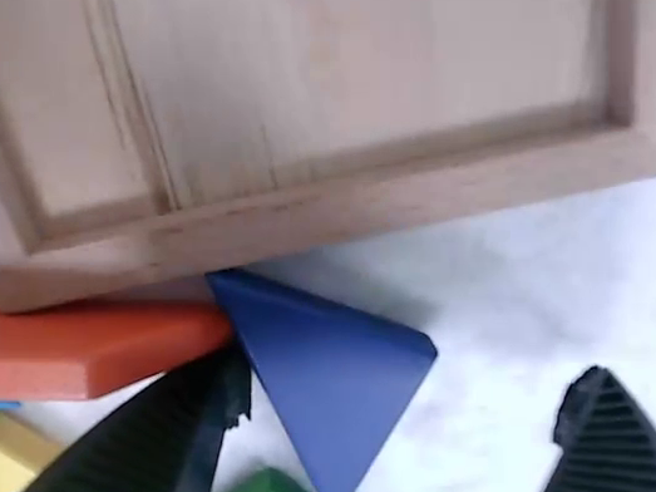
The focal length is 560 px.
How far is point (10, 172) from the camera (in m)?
0.10
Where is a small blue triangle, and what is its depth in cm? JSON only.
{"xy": [340, 369], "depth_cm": 11.6}
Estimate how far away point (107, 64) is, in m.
0.09
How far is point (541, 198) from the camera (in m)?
0.10
